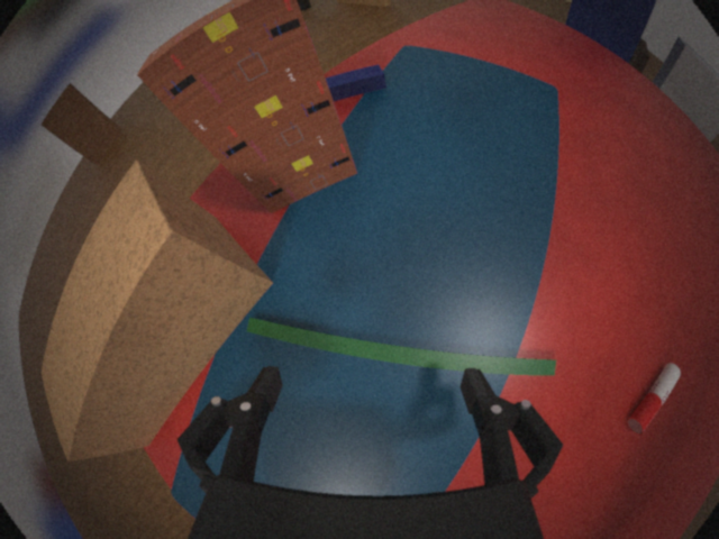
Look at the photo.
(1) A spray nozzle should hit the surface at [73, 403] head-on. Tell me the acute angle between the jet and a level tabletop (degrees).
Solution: approximately 90°
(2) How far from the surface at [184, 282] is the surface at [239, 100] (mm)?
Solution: approximately 108 millimeters
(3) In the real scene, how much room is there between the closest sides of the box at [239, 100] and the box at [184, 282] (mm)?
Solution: approximately 41 millimeters
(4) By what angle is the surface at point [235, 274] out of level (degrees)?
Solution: approximately 90°
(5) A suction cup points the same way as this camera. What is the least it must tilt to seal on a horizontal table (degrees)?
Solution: approximately 19°
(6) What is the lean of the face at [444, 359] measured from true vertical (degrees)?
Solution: approximately 90°
